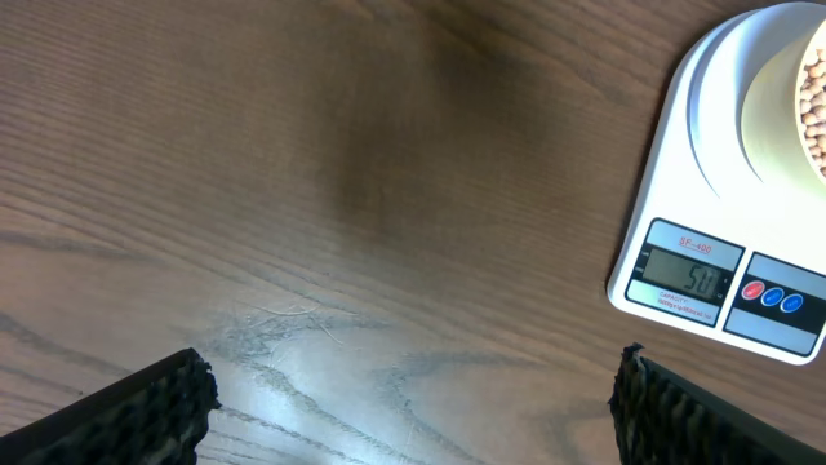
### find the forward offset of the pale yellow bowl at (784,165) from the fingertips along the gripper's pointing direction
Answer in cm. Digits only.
15.2

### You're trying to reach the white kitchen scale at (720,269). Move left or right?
right

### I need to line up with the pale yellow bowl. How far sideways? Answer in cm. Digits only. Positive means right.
+20.4

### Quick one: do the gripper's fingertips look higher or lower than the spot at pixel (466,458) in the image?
higher

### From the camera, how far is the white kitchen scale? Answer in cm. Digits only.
26.6

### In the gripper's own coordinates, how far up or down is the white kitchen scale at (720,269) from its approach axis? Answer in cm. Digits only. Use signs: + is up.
-6.6

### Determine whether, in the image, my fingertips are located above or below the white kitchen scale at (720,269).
below

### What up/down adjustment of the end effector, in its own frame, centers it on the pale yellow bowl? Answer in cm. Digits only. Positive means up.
+0.5

